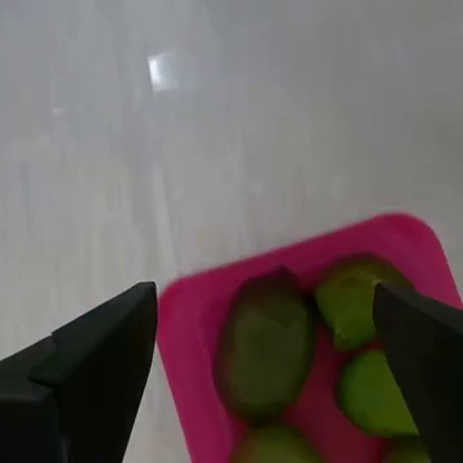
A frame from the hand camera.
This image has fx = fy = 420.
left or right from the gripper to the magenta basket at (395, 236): Right
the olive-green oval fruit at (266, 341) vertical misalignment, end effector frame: Down 6 centimetres
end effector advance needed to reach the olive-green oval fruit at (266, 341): 7 centimetres
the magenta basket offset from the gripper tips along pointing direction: 9 centimetres
